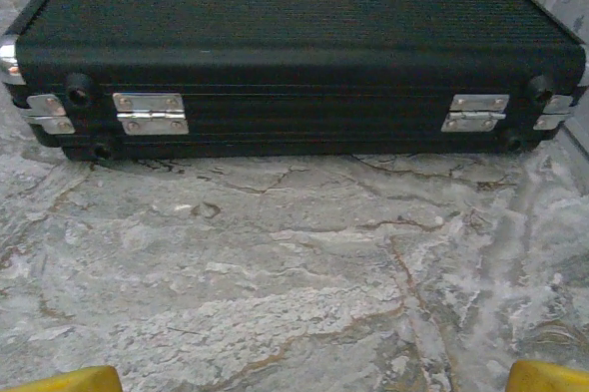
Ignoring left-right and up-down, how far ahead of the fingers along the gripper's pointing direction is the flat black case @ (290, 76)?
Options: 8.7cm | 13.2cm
13.2cm
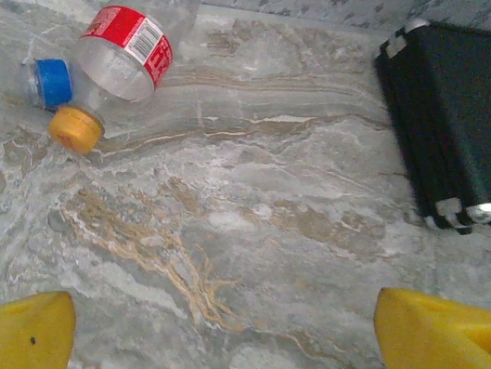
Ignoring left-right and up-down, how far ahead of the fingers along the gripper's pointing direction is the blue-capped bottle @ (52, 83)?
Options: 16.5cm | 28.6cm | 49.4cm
16.5cm
